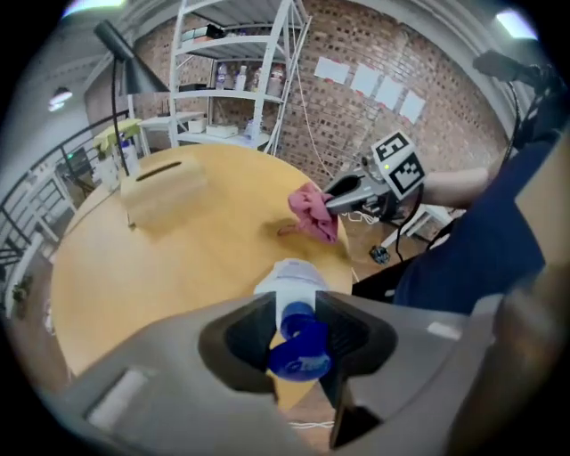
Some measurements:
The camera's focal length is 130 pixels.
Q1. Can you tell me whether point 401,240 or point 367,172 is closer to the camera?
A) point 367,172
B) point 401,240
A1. A

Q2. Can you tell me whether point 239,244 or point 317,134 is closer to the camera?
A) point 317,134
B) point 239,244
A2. B

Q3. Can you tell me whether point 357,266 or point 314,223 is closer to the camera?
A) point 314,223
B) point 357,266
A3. A

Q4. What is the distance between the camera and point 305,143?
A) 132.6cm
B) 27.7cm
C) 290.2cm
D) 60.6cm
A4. A

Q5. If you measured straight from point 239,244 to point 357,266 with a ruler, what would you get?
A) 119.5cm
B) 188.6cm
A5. A

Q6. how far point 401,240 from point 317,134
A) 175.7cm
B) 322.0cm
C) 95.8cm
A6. A

